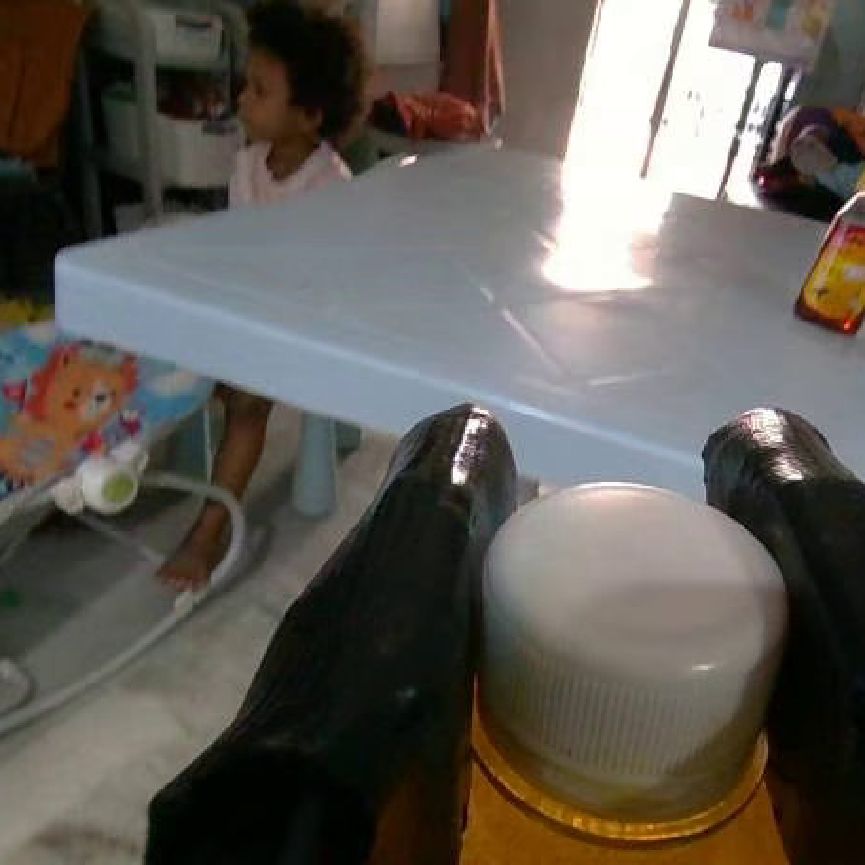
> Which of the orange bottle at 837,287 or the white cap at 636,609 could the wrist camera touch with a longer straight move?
the orange bottle
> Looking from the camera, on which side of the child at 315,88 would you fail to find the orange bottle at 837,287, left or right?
left
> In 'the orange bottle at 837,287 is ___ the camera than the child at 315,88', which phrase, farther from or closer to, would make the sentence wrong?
farther from
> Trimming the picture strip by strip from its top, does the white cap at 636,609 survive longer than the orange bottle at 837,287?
yes
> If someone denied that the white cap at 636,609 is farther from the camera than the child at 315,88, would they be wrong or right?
right
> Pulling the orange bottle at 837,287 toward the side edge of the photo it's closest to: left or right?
right
